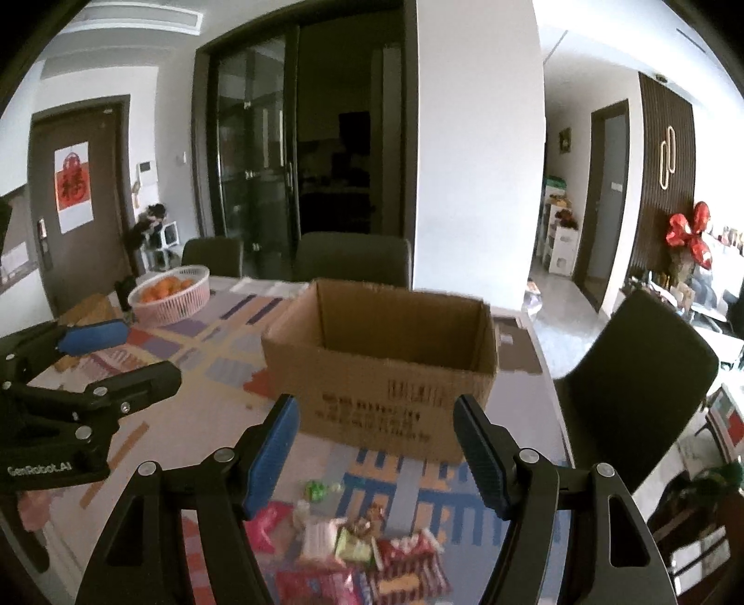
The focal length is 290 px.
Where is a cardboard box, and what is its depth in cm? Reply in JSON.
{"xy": [375, 364], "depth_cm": 24.7}
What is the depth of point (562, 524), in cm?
20.9
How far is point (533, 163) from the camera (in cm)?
103.6
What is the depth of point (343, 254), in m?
0.844
